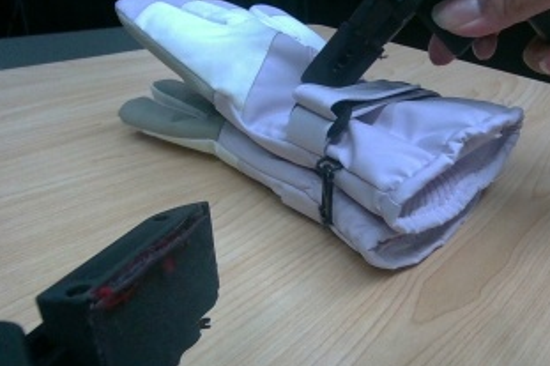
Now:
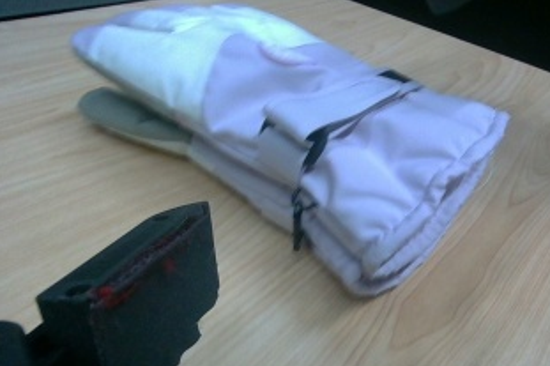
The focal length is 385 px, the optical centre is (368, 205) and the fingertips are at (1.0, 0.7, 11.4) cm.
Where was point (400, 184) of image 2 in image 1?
[420, 148]
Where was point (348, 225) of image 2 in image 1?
[368, 175]
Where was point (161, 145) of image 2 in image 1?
[191, 144]
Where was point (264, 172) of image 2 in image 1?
[289, 152]
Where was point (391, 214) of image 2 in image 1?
[410, 163]
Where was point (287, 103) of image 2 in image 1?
[315, 87]
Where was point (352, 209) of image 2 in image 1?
[372, 161]
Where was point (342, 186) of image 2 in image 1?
[363, 146]
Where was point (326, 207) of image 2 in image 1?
[348, 168]
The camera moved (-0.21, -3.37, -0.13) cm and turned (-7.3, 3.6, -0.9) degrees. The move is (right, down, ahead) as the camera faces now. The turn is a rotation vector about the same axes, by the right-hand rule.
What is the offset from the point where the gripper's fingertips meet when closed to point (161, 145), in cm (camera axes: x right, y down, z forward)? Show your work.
Same point in image 1: (191, 144)
Lens distortion: small
Without the rotation = (191, 144) rotated by (7.3, -3.6, 0.9) degrees = (156, 86)
Disparity in y = 86 − 145 = -59 px
Pixels from centre = 86 − 205 = -119 px
Depth = (focal length × move down − pixels from centre × move ahead) / disparity = (385 × (-3.37) − (-119) × (-0.13)) / (-59) = (-1297.45 − 15.47) / (-59) = -1312.92 / (-59) = 22.3 cm
Right of the camera = (x − centre x) × depth / focal length = (161 − 368) × 22.3 / 385 = -12.0 cm
Down from the camera = (y − centre y) × depth / focal length = (145 − 205) × 22.3 / 385 = -3.5 cm
From the fingertips = (right, down, depth) − fingertips = (-12.0, -3.5, 22.3) − (1.0, 0.7, 11.4) = (-13.0, -4.2, 10.9) cm
Between the fingers? no
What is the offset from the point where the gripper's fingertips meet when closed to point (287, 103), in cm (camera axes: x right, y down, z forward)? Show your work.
Same point in image 1: (315, 87)
Lens distortion: small
Without the rotation = (315, 87) rotated by (7.3, -3.6, 0.9) degrees = (289, 28)
Disparity in y = 28 − 103 = -75 px
Pixels from centre = 28 − 205 = -177 px
Depth = (focal length × move down − pixels from centre × move ahead) / disparity = (385 × (-3.37) − (-177) × (-0.13)) / (-75) = (-1297.45 − 23.01) / (-75) = -1320.46 / (-75) = 17.6 cm
Right of the camera = (x − centre x) × depth / focal length = (287 − 368) × 17.6 / 385 = -3.7 cm
Down from the camera = (y − centre y) × depth / focal length = (103 − 205) × 17.6 / 385 = -4.7 cm
From the fingertips = (right, down, depth) − fingertips = (-3.7, -4.7, 17.6) − (1.0, 0.7, 11.4) = (-4.7, -5.4, 6.2) cm
Between the fingers? no
